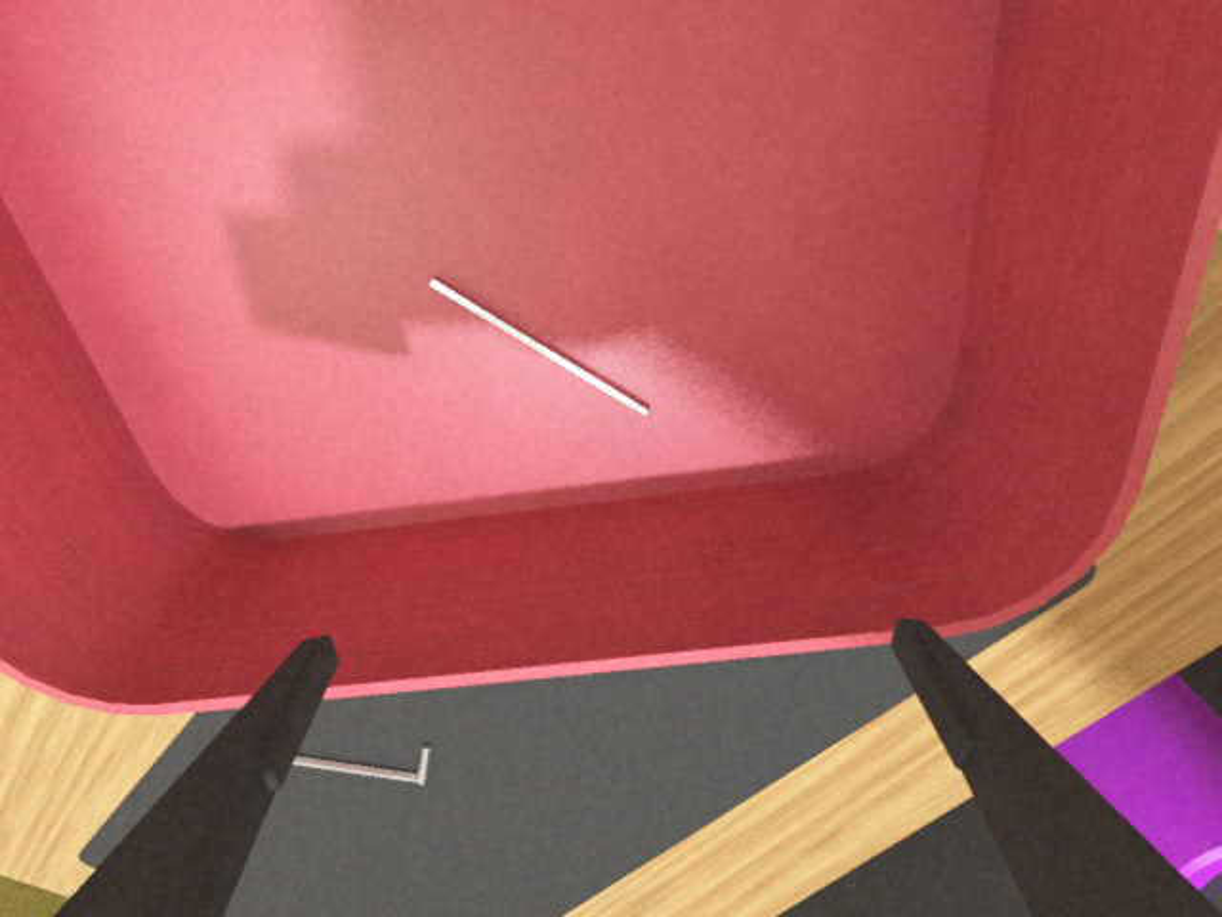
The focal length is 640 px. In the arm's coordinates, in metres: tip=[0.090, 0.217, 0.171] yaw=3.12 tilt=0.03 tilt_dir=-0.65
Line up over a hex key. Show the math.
Hex key: pixel (371, 768)
Where the gripper would land: (614, 398)
Gap right in the picture ≈ -0.123 m
Gap up in the picture ≈ -0.194 m
Picture right, in the arm's axes = (cos(yaw), sin(yaw)) = (cos(3.12), sin(3.12)) = (-1.000, 0.022)
Picture up, in the arm's axes = (-sin(yaw), cos(yaw)) = (-0.022, -1.000)
Move = gap right × picture right + gap up × picture up = -0.123 × (-1.000, 0.022) + (-0.194) × (-0.022, -1.000) = (0.127, 0.191) m
Goal = tip + move = (0.090, 0.217) + (0.127, 0.191) = (0.217, 0.408) m
Distance to move = √(0.127² + 0.191²) = 0.229 m
Lined up before the move (within 0.02 m)? 0.229 ≥ 0.02, so no
